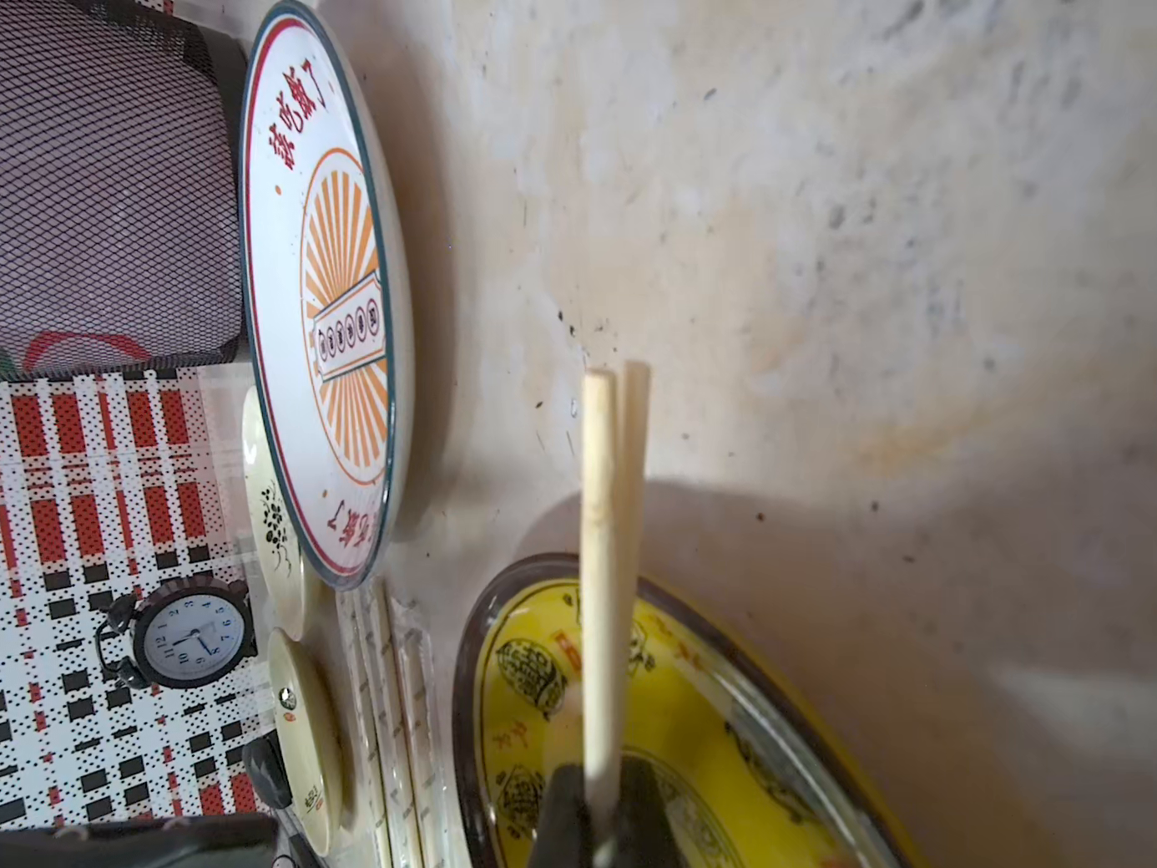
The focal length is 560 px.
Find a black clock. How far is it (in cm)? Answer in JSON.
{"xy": [188, 628], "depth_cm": 60.5}
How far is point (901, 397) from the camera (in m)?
0.082
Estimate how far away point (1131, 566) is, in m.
0.065
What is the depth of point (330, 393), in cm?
27.8
